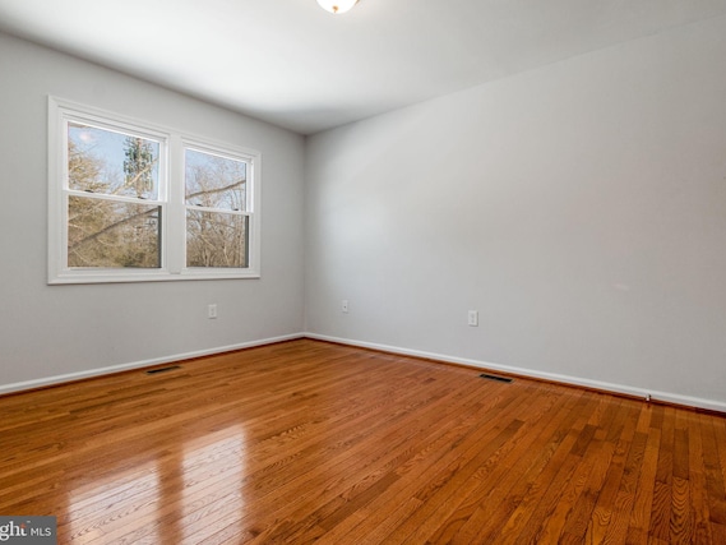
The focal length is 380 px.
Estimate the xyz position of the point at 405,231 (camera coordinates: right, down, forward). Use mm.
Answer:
(434, -414, 3840)

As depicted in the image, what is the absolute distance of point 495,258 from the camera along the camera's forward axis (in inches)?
128

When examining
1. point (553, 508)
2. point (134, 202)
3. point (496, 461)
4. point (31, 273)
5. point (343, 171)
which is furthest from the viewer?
point (343, 171)

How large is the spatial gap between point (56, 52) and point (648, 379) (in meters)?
4.88

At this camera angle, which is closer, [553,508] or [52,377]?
[553,508]

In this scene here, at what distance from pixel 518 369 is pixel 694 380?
113 centimetres

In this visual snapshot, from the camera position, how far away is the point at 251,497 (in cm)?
151

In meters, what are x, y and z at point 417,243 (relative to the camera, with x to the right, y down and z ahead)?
(0.55, -0.29, 3.74)

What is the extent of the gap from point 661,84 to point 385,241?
8.24 ft

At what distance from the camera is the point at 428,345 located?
368 cm

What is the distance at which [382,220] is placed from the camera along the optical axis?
4.03 metres

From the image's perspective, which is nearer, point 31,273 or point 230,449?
point 230,449

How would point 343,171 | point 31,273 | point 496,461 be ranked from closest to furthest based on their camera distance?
point 496,461 < point 31,273 < point 343,171

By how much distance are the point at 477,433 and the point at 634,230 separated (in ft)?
5.94

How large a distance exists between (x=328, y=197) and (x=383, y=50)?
6.47 ft

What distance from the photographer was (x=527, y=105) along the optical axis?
10.0 feet

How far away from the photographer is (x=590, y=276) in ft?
9.11

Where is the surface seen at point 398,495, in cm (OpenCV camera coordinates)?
(14, 89, 150)

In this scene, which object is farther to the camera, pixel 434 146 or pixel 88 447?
pixel 434 146

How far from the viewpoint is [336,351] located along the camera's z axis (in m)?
4.07

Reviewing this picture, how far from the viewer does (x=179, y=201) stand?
3651 mm

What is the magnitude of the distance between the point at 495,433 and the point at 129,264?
10.5 ft

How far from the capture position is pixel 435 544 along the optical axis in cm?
124
